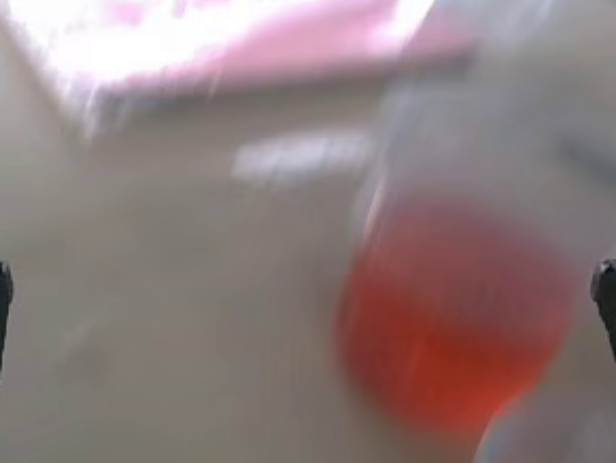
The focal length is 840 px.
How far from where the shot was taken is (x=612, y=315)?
0.103m

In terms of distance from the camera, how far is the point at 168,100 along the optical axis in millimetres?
458

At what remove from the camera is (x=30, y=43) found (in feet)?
1.566

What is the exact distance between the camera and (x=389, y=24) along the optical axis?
579 millimetres
